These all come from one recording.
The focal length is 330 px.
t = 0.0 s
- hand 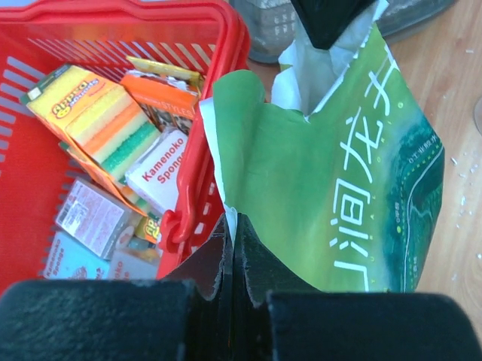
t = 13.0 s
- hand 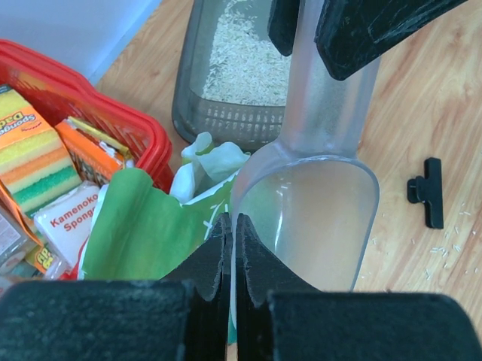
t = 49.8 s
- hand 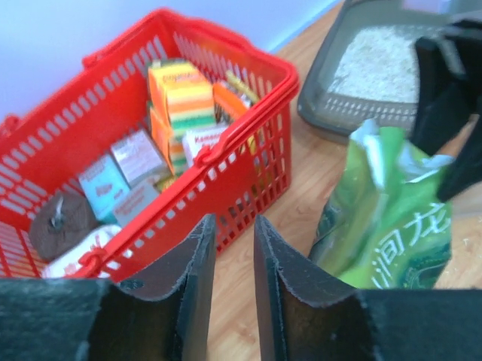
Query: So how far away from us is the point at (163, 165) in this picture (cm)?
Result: Roughly 52.8 cm from the viewpoint.
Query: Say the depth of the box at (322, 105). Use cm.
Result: About 54.3 cm from the camera.
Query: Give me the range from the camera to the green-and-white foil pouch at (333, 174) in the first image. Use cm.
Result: I'd estimate 18.5 cm.
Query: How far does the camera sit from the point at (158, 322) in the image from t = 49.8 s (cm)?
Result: It's roughly 5.0 cm from the lens.
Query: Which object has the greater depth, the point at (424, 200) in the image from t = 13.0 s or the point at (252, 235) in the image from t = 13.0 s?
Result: The point at (424, 200) in the image from t = 13.0 s is deeper.
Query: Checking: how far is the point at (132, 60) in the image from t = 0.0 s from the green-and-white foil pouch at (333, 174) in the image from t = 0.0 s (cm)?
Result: About 20.7 cm apart.
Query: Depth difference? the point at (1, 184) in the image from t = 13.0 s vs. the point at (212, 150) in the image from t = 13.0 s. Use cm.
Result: 7.0 cm.
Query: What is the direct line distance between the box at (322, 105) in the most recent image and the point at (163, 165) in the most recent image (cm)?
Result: 28.0 cm
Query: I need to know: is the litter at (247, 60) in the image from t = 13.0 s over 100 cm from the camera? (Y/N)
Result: N
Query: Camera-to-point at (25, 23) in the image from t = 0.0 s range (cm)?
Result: I'd estimate 30.8 cm.
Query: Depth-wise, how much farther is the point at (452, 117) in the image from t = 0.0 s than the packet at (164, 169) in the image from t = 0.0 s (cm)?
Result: by 5.6 cm
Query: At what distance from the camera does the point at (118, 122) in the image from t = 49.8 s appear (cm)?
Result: About 57.1 cm from the camera.
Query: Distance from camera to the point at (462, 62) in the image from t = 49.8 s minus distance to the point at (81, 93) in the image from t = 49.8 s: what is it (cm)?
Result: -26.3 cm.
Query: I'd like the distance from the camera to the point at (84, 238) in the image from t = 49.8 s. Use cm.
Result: Roughly 47.6 cm.
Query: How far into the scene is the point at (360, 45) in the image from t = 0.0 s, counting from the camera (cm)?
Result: Roughly 19.9 cm.
